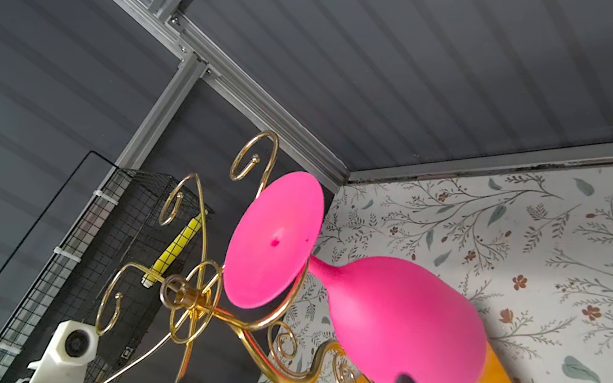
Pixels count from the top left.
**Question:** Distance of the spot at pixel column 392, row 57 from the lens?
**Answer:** 52.0 cm

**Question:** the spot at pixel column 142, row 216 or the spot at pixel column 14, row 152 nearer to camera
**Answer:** The spot at pixel column 14, row 152

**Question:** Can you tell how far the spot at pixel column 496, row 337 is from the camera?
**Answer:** 44.5 cm

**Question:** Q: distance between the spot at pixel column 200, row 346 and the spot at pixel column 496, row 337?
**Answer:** 47.2 cm

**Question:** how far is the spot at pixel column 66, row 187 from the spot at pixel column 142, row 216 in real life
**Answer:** 11.2 cm

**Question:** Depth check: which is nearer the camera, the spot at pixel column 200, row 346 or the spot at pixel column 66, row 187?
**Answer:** The spot at pixel column 66, row 187

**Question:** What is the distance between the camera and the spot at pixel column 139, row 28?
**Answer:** 62.8 cm

